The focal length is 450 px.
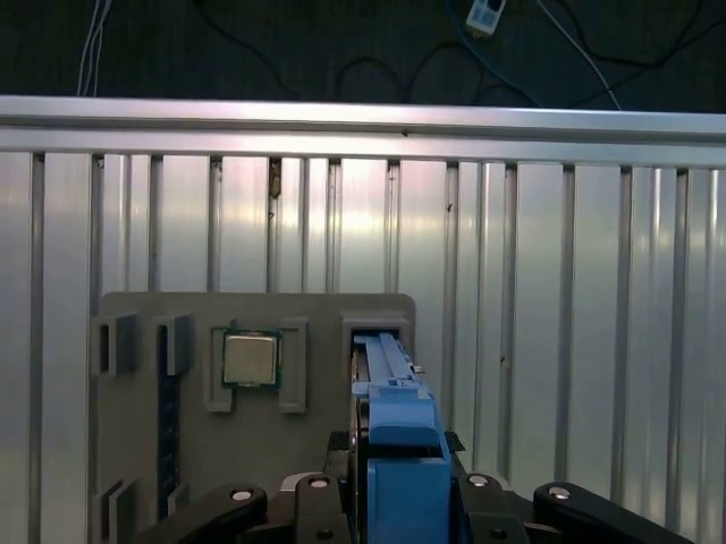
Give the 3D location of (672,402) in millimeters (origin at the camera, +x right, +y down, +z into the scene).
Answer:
(217, 87, 310)

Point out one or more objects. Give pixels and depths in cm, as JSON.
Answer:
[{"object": "small square chip", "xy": [251, 358], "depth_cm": 28.2}]

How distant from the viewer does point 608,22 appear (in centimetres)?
115.4

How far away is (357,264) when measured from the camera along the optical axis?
303 millimetres

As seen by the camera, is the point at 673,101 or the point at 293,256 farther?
the point at 673,101

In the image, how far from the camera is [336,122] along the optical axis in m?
0.302

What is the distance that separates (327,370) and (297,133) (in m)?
0.160

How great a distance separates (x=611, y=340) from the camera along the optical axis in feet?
1.005

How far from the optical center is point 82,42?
1140mm

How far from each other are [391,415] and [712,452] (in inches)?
12.30

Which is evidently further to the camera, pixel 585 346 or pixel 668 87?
pixel 668 87

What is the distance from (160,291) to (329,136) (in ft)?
0.501

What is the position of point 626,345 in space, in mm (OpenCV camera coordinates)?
(184, 46, 308)

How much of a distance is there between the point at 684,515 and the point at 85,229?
1.494 ft

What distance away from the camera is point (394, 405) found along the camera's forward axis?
0.405ft

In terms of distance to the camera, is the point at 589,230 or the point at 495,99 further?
the point at 495,99

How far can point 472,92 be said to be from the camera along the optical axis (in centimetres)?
114.7

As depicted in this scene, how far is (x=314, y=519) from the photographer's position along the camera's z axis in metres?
0.095
